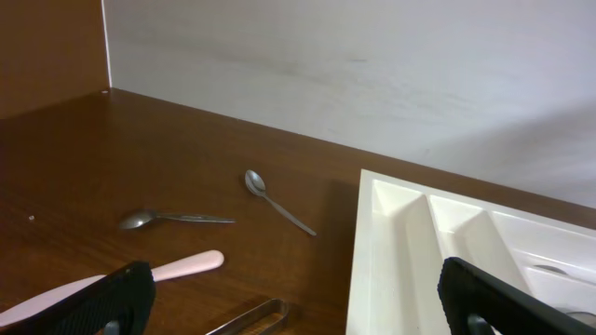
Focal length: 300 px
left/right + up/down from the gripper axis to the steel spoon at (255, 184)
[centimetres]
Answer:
6.3 cm to the left / 14.2 cm down
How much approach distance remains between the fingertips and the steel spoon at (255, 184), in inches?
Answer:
12.3 in
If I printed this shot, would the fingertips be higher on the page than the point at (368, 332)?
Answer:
yes
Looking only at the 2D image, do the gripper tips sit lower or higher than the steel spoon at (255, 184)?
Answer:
lower
